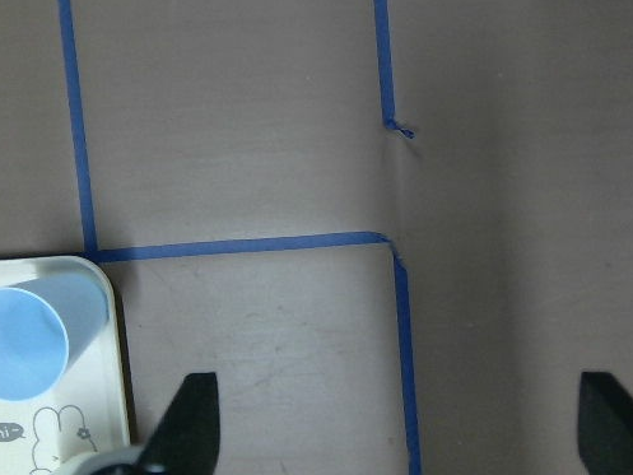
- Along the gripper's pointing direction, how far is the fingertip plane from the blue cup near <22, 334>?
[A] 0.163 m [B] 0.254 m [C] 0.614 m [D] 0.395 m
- [B]
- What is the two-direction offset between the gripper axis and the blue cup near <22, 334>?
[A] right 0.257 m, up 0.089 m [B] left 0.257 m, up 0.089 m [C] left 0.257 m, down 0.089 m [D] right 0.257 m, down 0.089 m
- [C]
